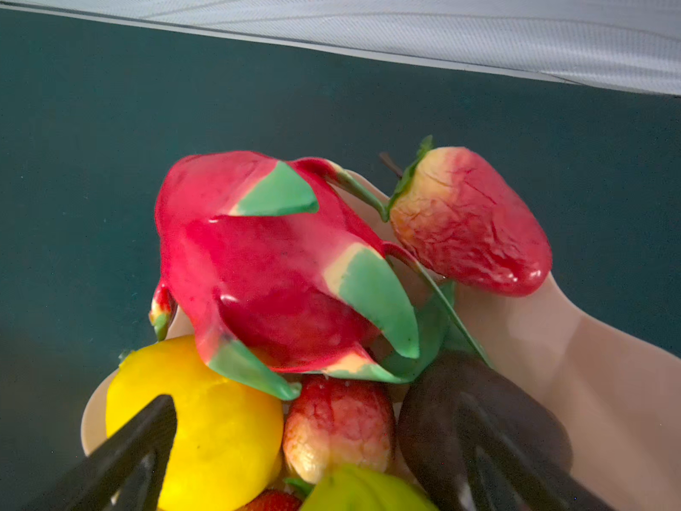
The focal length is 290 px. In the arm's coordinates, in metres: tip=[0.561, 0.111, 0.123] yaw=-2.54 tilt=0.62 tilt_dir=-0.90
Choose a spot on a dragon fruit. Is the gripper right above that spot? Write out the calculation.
Dragon fruit: pixel (259, 265)
Going straight down, the gripper lands at: (313, 349)
Error right in the image: about -0.016 m
Error up in the image: about 0.045 m
Image right, in the arm's axes = (cos(yaw), sin(yaw)) = (cos(-2.54), sin(-2.54)) = (-0.824, -0.566)
Image up, in the arm's axes = (-sin(yaw), cos(yaw)) = (0.566, -0.824)
Move = error right * image right + error up * image up = -0.016 * (-0.824, -0.566) + 0.045 * (0.566, -0.824) = (0.039, -0.028) m
Goal = tip + move = (0.561, 0.111) + (0.039, -0.028) = (0.600, 0.083) m
Length of the move = sqrt(0.039^2 + (-0.028)^2) = 0.048 m
Lined up (within 0.02 m)? 0.048 >= 0.02, so no
